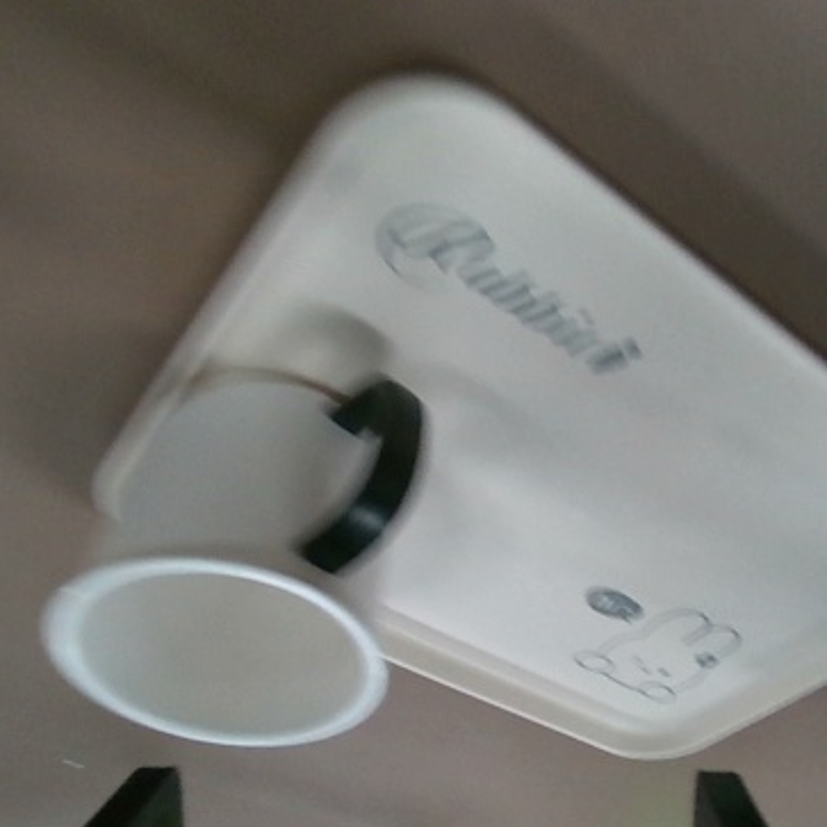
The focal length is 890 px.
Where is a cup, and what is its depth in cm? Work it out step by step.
Position in the image: (215, 625)
Opposite edges: (202, 739), (254, 378)
Apparent size = √((254 - 202)² + (739 - 378)²) = 365 px
True size ≈ 11.9 cm
Depth = focal length × true size / apparent size = 890 × 11.9 / 365 = 29.0 cm
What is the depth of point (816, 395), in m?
0.292
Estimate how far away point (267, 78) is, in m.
0.226
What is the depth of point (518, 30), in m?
0.217
